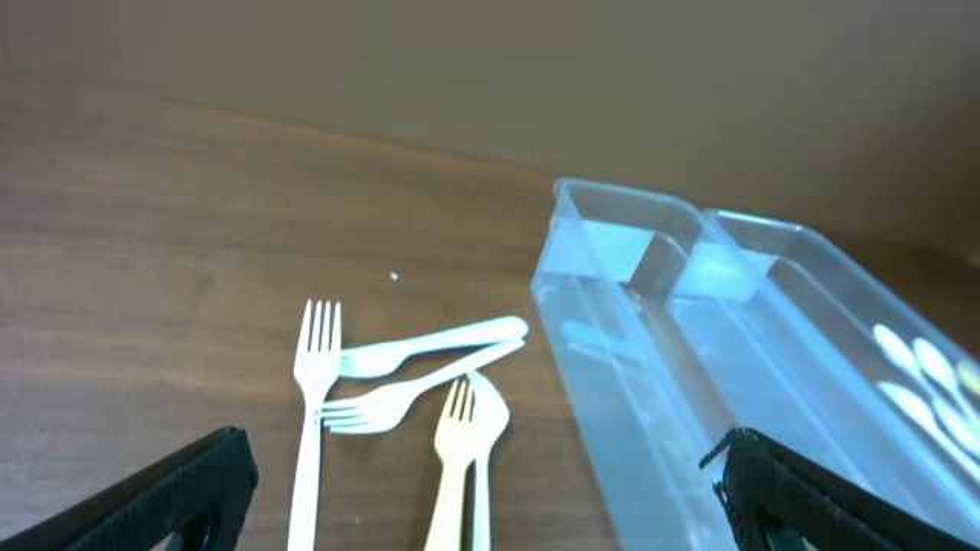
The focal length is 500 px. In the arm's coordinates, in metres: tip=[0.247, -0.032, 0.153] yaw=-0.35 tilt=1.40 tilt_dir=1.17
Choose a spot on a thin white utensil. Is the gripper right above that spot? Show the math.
Thin white utensil: at (372, 360)
Going straight down, the gripper lands: below the picture
Gap right in the picture ≈ -0.029 m
Gap up in the picture ≈ 0.168 m
Picture right, in the arm's axes = (cos(yaw), sin(yaw)) = (cos(-0.35), sin(-0.35)) = (0.939, -0.343)
Picture up, in the arm's axes = (-sin(yaw), cos(yaw)) = (0.343, 0.939)
Move = gap right * picture right + gap up * picture up = -0.029 * (0.939, -0.343) + 0.168 * (0.343, 0.939) = (0.030, 0.168) m
Goal = tip + move = (0.247, -0.032) + (0.030, 0.168) = (0.277, 0.136) m
Length of the move = sqrt(0.030^2 + 0.168^2) = 0.171 m
Lined up (within 0.02 m)? 0.171 >= 0.02, so no
